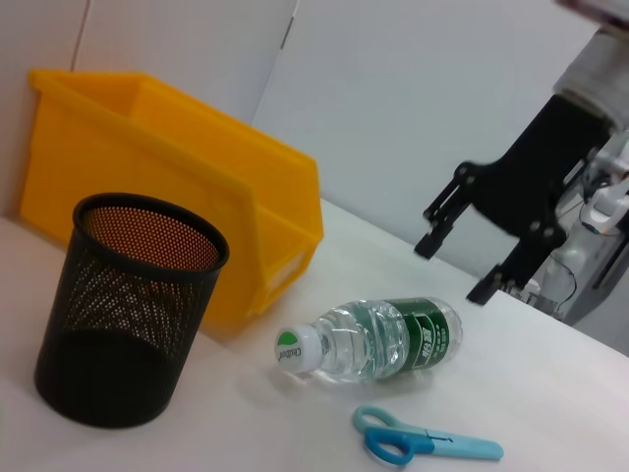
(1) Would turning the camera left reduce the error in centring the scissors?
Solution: No
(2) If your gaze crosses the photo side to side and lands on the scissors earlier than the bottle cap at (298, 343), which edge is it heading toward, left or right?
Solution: Left
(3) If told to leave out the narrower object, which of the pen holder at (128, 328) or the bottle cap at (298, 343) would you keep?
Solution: The pen holder
